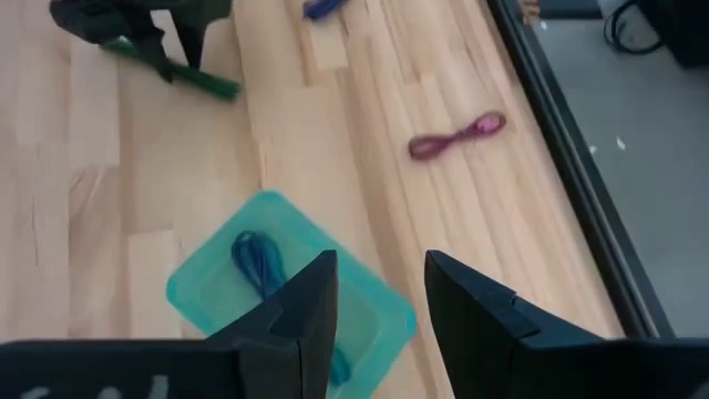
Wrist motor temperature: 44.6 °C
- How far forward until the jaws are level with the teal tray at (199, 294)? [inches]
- Roughly 7.7 in.
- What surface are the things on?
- They are on a light wooden tabletop.
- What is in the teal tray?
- A dark blue bundled cable
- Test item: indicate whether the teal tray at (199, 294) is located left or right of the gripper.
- Left.
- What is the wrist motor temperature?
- The wrist motor temperature is 44.6 °C.
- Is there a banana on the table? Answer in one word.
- No
